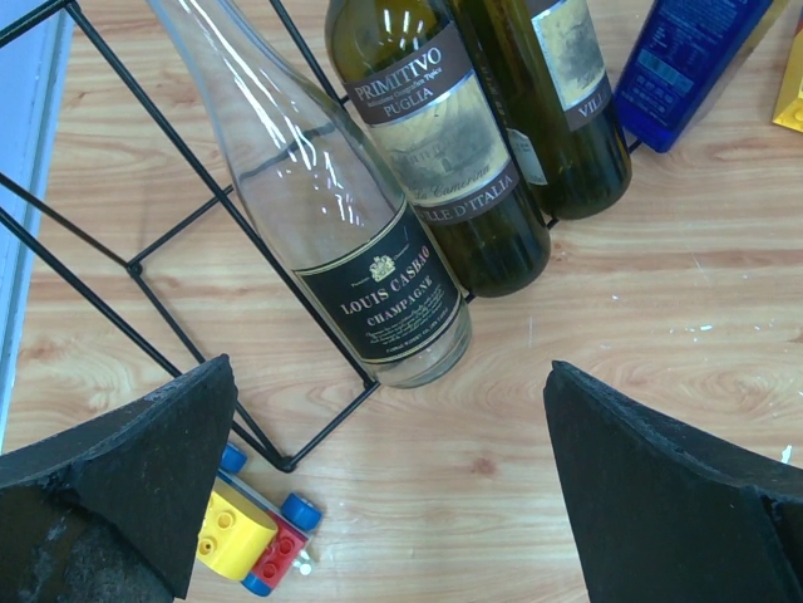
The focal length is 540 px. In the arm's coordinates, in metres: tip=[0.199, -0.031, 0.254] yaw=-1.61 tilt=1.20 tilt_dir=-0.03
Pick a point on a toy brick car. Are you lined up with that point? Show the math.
Toy brick car: pixel (247, 528)
Going straight down, the gripper lands at: (400, 436)
Error right in the image ≈ -0.081 m
Error up in the image ≈ -0.055 m
Image right, in the arm's axes = (cos(yaw), sin(yaw)) = (cos(-1.61), sin(-1.61)) = (-0.039, -0.999)
Image up, in the arm's axes = (-sin(yaw), cos(yaw)) = (0.999, -0.039)
Move = error right * image right + error up * image up = -0.081 * (-0.039, -0.999) + (-0.055) * (0.999, -0.039) = (-0.052, 0.083) m
New position = tip + move = (0.199, -0.031) + (-0.052, 0.083) = (0.147, 0.052) m
Length of the move = sqrt((-0.052)^2 + 0.083^2) = 0.098 m
Lined up (within 0.02 m)? 0.098 >= 0.02, so no
